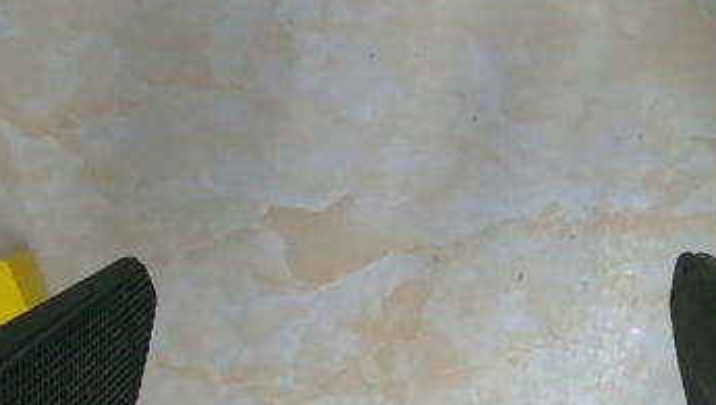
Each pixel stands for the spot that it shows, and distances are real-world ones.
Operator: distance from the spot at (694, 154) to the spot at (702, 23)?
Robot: Somewhere around 4.6 cm.
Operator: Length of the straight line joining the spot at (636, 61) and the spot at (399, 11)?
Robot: My estimate is 8.5 cm.
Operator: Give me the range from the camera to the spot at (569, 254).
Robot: 31.0 cm.
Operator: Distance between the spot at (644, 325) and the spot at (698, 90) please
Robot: Around 8.5 cm.
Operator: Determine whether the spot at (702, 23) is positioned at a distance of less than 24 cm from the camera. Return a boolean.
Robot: false
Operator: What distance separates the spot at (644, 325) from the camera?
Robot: It's 31.4 cm away.
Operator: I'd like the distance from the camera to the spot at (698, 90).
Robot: I'd say 30.9 cm.
